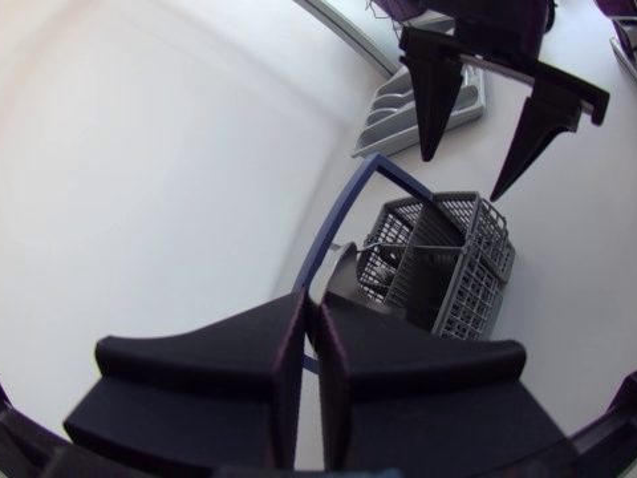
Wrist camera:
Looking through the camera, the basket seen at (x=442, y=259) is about 30.3 centimetres away.
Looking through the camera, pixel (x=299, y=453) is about 41.2 centimetres away.
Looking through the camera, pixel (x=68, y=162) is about 54.7 centimetres away.
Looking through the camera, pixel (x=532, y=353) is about 23.9 centimetres away.
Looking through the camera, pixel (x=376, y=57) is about 90.9 centimetres away.
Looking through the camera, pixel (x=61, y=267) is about 51.8 centimetres away.
